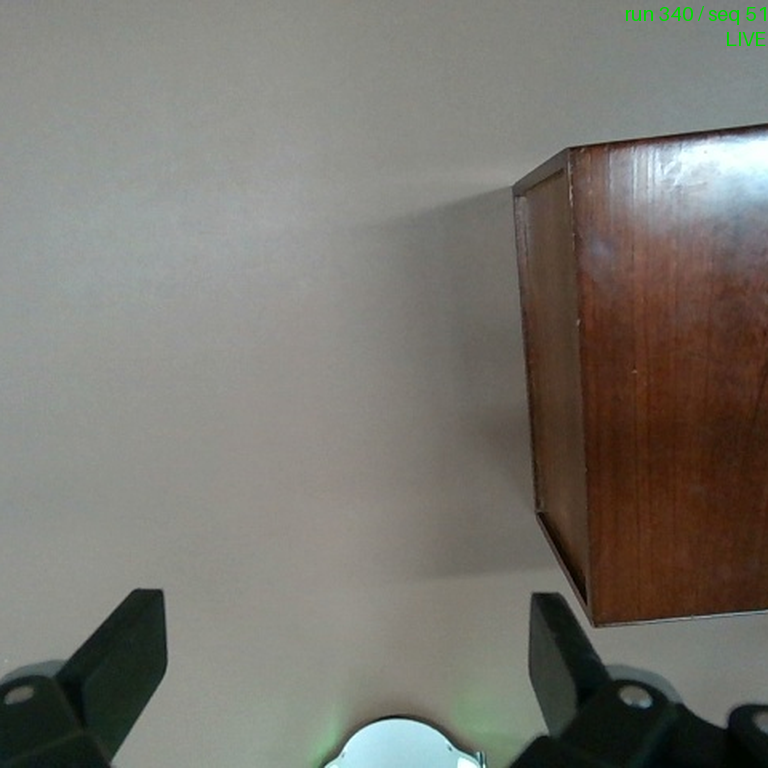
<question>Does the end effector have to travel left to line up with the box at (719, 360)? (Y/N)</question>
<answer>N</answer>
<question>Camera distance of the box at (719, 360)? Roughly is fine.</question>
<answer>17 inches</answer>
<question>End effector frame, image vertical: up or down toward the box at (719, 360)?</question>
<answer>Up</answer>
